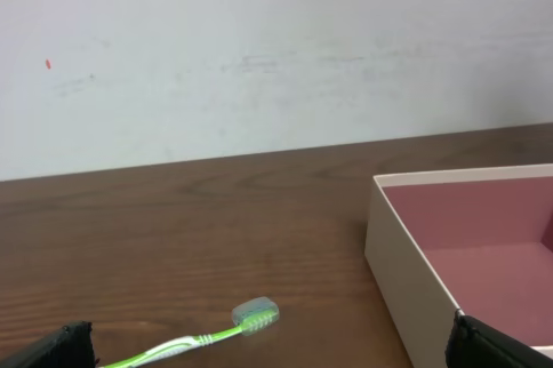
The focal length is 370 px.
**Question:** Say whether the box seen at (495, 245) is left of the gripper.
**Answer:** Nope

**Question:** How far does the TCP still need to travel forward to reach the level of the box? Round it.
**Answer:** Roughly 10 inches

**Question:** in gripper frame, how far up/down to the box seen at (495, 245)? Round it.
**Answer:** Down 5 inches

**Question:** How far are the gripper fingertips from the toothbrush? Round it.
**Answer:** Roughly 9 inches

